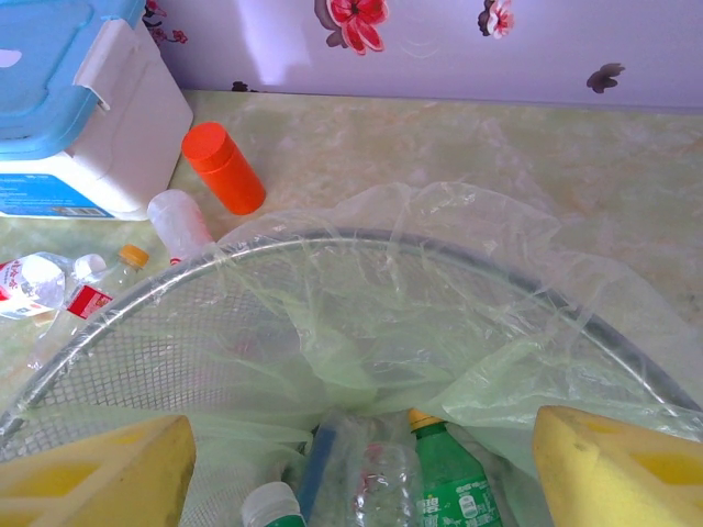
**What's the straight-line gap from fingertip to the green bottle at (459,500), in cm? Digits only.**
26.4

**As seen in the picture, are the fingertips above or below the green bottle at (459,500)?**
above

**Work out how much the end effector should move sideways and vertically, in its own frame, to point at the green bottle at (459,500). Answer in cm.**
right: 7.4, down: 21.2

